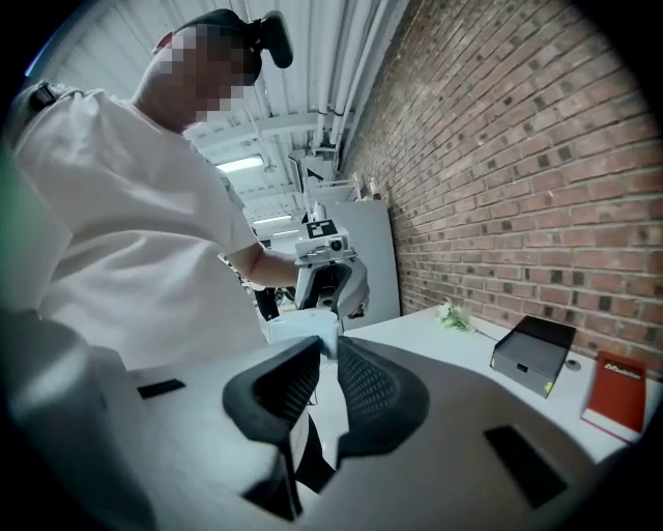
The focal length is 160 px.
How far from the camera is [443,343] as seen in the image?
1.569 ft

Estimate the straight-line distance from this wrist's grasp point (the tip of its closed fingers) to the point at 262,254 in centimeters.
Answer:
32.4

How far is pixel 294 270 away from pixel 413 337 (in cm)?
56.4

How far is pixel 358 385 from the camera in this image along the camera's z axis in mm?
79

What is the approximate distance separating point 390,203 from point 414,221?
1.156 feet

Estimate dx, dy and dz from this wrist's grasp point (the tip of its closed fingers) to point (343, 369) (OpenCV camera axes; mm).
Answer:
(15, 21, -10)

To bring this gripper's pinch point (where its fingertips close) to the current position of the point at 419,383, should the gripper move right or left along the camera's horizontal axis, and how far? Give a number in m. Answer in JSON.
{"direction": "right", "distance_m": 0.044}

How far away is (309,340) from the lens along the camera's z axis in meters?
0.10

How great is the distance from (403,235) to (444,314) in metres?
0.70

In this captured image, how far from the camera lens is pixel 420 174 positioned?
0.80 meters

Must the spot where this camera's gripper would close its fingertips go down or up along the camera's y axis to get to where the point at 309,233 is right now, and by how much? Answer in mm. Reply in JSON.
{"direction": "up", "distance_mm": 105}

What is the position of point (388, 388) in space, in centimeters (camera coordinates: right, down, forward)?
(2.6, 5.7, 5.7)

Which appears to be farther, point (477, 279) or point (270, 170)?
point (270, 170)

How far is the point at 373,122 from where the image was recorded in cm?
110.6

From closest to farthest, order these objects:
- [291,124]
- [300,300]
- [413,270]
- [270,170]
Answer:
1. [300,300]
2. [413,270]
3. [291,124]
4. [270,170]

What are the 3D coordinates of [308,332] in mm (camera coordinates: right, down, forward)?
(-18, 51, 108)

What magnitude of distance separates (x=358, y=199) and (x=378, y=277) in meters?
1.00

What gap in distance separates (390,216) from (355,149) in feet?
3.51

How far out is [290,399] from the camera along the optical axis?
0.226 feet

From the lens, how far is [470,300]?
59.9cm

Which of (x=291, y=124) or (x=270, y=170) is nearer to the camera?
(x=291, y=124)

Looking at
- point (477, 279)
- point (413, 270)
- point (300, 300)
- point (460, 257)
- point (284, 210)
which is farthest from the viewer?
point (284, 210)

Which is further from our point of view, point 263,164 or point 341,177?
point 341,177

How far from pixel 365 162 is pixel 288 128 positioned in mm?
982

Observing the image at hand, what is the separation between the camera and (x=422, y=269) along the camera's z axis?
3.167 feet

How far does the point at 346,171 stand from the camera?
2.16m

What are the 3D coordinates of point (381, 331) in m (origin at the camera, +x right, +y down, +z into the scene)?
(0.234, 0.326, 0.688)
